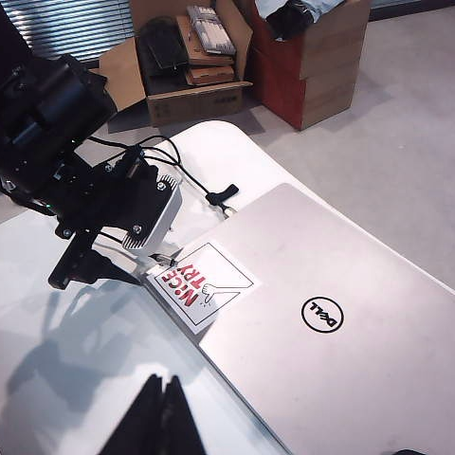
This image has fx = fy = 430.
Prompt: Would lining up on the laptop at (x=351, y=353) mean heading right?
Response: yep

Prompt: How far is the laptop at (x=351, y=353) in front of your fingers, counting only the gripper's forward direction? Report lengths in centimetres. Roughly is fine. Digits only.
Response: 22

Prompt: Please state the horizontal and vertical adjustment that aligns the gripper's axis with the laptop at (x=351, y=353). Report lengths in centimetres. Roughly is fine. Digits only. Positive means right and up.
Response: [14, -23]

